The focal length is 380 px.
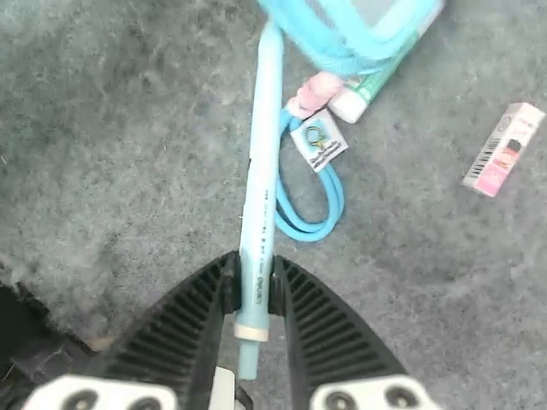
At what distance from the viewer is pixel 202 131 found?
229 millimetres

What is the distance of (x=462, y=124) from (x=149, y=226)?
207mm

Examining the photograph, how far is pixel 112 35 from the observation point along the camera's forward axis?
21.5 cm

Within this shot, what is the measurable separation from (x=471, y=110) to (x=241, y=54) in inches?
5.83

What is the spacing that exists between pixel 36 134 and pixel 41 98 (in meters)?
0.020

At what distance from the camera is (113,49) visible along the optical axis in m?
0.216

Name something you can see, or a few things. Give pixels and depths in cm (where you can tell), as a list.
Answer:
- small pink-and-white rectangular eraser (504, 149): 23.7 cm
- light-blue pen (263, 154)
- small white tag (318, 143): 23.1 cm

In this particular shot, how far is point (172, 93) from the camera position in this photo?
0.733ft

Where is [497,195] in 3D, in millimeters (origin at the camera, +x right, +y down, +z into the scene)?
(143, -7, 257)

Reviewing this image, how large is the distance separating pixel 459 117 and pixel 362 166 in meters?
0.069

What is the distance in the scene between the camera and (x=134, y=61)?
218mm

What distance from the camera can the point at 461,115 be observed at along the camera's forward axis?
0.246m

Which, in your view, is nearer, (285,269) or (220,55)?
(285,269)

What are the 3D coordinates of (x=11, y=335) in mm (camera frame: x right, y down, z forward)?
(-148, 71, 210)

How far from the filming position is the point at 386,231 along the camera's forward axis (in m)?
0.252

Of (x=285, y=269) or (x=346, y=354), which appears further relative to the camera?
(x=285, y=269)

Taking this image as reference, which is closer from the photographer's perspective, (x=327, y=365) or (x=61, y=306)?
(x=327, y=365)

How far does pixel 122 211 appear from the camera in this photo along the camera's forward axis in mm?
232
